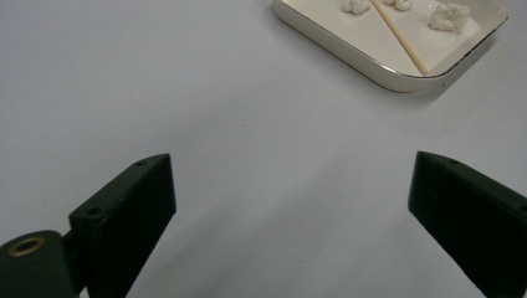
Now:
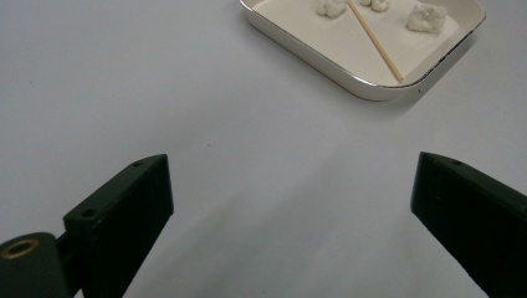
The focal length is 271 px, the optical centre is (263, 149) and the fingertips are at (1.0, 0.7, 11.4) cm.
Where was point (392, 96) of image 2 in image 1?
[417, 88]
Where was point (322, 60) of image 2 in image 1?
[351, 50]
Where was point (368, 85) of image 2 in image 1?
[395, 73]
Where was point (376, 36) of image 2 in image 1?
[400, 32]
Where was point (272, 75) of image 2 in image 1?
[301, 65]
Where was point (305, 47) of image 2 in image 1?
[334, 38]
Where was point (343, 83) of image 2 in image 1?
[370, 74]
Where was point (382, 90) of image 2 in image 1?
[409, 79]
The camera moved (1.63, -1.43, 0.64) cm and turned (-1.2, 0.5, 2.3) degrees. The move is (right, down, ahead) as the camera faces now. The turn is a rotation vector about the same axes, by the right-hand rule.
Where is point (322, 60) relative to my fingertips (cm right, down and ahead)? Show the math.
Match in image 1: (351, 50)
Lens distortion: small
Without the rotation = (351, 50) rotated by (1.2, -0.5, -2.3) degrees = (345, 40)
Disparity in x = 345 - 322 = 23 px
Pixels from centre = 345 - 263 = 82 px
Depth = (focal length * move right - pixels from centre * move ahead) / disparity = (271 * 1.63 - 82 * 0.64) / 23 = (441.73 - 52.48) / 23 = 389.25 / 23 = 16.9 cm
Right of the camera = (x - centre x) * depth / focal length = (322 - 263) * 16.9 / 271 = 3.7 cm
Down from the camera = (y - centre y) * depth / focal length = (60 - 149) * 16.9 / 271 = -5.6 cm
From the fingertips = (right, down, depth) - fingertips = (3.7, -5.6, 16.9) - (1.0, 0.7, 11.4) = (2.7, -6.3, 5.5) cm
Is that point where the fingertips would close? no
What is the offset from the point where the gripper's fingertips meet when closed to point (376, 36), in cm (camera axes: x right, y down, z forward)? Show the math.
Match in image 1: (400, 32)
Lens distortion: small
Without the rotation = (400, 32) rotated by (1.2, -0.5, -2.3) degrees = (393, 20)
Disparity in x = 393 - 376 = 17 px
Pixels from centre = 393 - 263 = 130 px
Depth = (focal length * move right - pixels from centre * move ahead) / disparity = (271 * 1.63 - 130 * 0.64) / 17 = (441.73 - 83.2) / 17 = 358.53 / 17 = 21.1 cm
Right of the camera = (x - centre x) * depth / focal length = (376 - 263) * 21.1 / 271 = 8.8 cm
Down from the camera = (y - centre y) * depth / focal length = (36 - 149) * 21.1 / 271 = -8.8 cm
From the fingertips = (right, down, depth) - fingertips = (8.8, -8.8, 21.1) - (1.0, 0.7, 11.4) = (7.8, -9.5, 9.7) cm
Is that point where the fingertips would close? no
